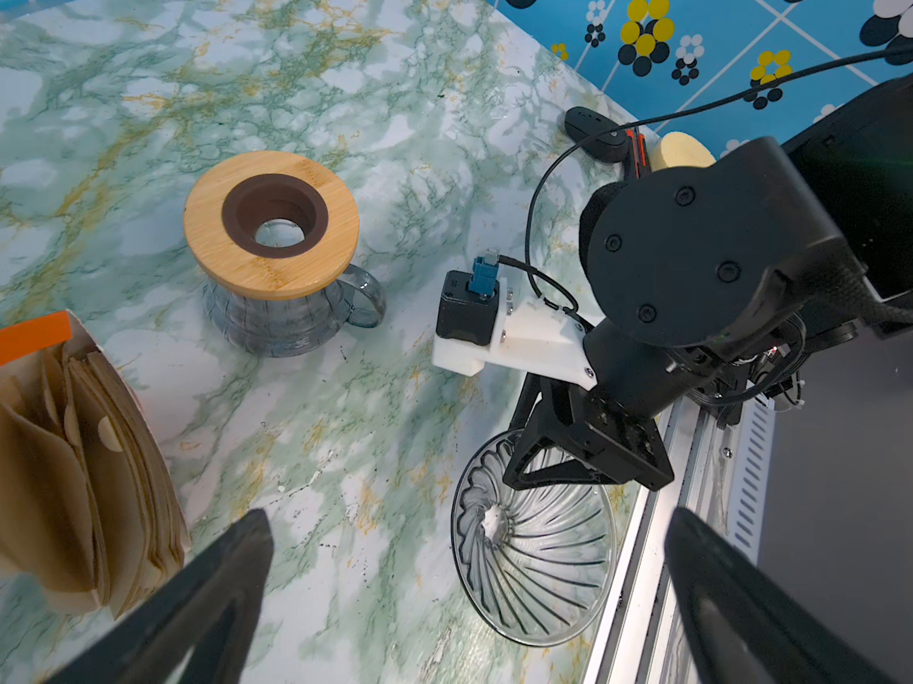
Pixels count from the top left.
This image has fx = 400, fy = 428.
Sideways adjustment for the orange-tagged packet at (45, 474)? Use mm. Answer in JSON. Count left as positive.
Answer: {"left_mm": 198}
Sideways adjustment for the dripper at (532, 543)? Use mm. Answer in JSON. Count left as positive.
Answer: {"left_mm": -52}
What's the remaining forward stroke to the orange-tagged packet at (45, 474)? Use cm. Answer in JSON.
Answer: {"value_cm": 7.7}
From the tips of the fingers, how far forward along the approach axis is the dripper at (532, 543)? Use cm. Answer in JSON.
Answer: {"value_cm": 12.9}
